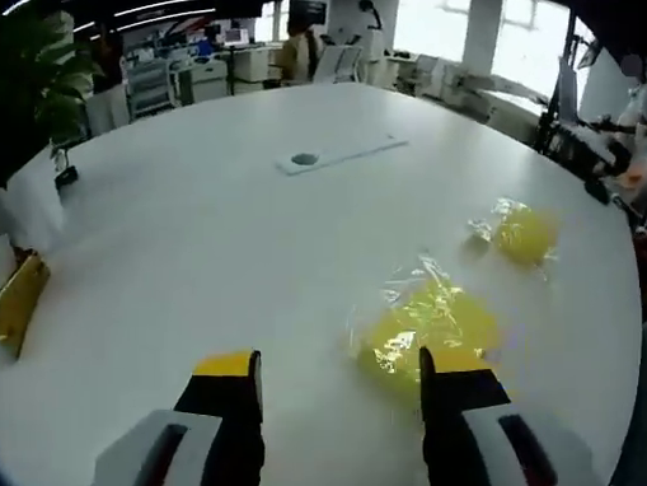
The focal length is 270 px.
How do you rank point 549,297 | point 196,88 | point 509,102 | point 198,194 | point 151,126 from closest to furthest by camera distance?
point 549,297 → point 198,194 → point 151,126 → point 509,102 → point 196,88

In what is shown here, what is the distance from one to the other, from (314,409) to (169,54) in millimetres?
6223

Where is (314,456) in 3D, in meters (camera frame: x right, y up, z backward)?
(-0.009, -0.143, -0.139)

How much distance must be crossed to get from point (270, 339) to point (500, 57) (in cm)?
519.3

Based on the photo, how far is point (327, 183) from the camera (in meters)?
0.377

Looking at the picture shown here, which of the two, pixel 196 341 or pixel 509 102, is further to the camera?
pixel 509 102

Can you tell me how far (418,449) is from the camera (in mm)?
139

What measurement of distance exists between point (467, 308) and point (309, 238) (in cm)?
17.6

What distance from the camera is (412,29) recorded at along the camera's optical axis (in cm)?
394.2

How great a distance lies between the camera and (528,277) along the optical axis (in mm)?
254

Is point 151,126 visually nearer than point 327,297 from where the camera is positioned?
No

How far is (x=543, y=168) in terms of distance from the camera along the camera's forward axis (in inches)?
20.55

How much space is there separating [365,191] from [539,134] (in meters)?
0.941

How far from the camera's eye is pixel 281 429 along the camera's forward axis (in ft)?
0.499

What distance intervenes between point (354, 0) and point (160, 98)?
5.413 metres

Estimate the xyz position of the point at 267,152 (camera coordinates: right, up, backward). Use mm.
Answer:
(-101, 159, -451)

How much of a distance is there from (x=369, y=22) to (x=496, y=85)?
3319 mm

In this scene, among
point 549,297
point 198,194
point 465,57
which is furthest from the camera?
point 465,57

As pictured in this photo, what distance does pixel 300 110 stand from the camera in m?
0.661

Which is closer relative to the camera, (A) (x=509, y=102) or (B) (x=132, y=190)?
(B) (x=132, y=190)

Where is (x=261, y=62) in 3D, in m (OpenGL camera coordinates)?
(-1.332, 3.618, -4.493)

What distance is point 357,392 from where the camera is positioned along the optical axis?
17.5 cm

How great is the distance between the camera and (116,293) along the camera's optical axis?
8.53 inches
